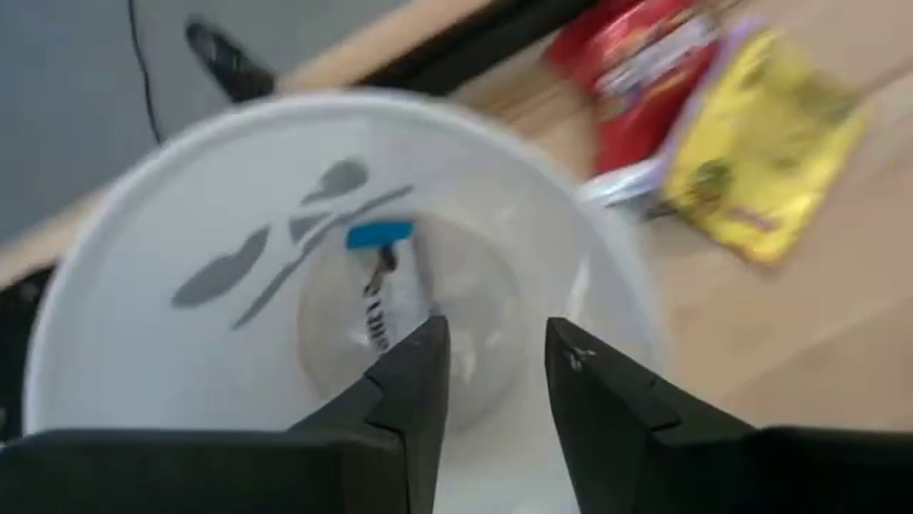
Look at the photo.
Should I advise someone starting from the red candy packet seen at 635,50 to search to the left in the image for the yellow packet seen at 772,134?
no
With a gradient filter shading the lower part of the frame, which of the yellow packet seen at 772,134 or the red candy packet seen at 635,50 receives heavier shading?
the yellow packet
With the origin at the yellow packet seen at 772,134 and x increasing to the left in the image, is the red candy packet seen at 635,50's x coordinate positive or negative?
positive
